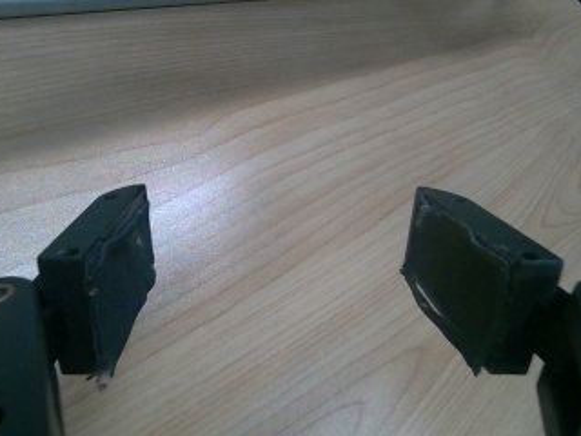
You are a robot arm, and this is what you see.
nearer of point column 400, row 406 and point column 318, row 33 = point column 400, row 406
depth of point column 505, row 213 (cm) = 24
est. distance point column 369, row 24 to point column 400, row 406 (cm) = 22
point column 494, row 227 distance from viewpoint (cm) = 9
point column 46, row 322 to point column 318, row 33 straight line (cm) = 21
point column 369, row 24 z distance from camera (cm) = 26
